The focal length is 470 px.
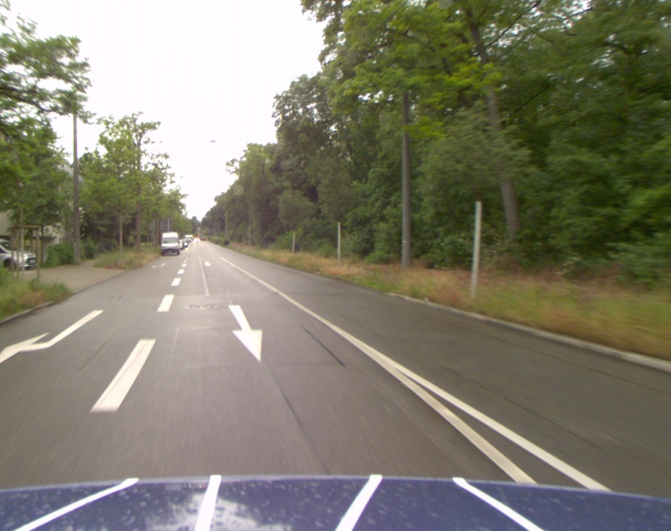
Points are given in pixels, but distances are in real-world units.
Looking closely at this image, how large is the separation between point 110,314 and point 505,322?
8073 mm

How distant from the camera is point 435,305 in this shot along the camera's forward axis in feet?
40.7

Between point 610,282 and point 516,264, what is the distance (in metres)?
4.52

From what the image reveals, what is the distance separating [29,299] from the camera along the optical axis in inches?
375

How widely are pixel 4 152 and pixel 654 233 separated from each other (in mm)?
19246

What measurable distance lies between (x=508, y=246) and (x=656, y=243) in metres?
6.05

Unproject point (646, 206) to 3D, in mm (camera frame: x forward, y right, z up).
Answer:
(14666, 7643, 1598)

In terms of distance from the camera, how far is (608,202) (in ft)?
55.9

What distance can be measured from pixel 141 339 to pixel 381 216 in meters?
29.7

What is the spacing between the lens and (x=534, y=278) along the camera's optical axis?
18.8 m

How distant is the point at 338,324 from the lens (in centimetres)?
964

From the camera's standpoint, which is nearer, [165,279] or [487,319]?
[487,319]

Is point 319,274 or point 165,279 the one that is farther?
point 319,274

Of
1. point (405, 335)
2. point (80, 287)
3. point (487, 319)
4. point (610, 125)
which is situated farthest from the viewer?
point (610, 125)

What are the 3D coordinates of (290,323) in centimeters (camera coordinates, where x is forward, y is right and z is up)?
(952, -100, -113)

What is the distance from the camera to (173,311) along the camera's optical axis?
10371 mm

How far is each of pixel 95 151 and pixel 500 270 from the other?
24.3 meters

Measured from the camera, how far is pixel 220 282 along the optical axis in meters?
16.7

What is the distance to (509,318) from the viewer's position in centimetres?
978

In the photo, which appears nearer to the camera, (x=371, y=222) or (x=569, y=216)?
(x=569, y=216)

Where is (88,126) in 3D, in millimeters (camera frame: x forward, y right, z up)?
(10291, -6020, 3365)

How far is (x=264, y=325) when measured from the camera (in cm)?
906

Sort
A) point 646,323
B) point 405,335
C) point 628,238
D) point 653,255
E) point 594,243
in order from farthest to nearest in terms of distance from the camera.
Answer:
point 594,243, point 628,238, point 653,255, point 405,335, point 646,323
